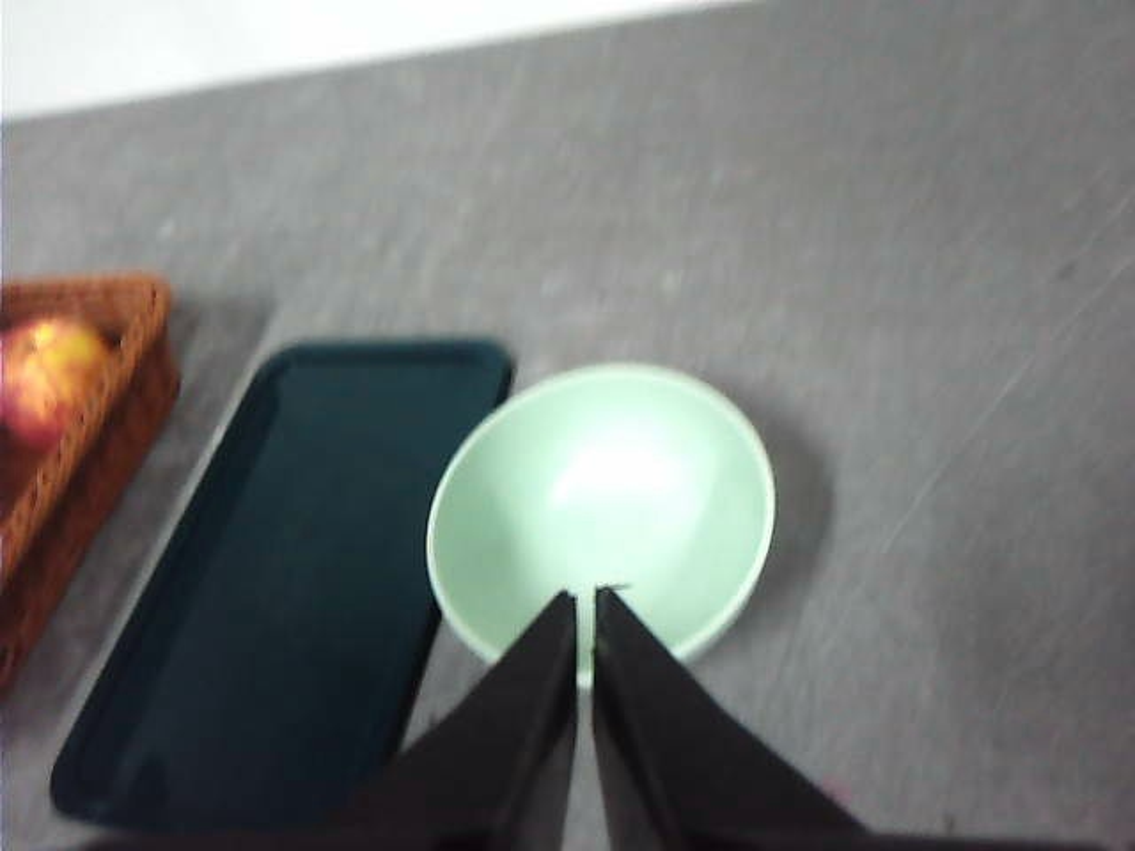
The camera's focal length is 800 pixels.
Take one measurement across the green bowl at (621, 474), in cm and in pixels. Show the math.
Real size ≈ 13.4 cm
Edge pixels: (430, 572), (769, 475)
Size in the image = √((769 - 430)² + (572 - 475)²) = 353 px
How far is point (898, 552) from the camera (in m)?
0.322
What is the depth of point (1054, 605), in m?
0.295
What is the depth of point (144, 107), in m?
0.742
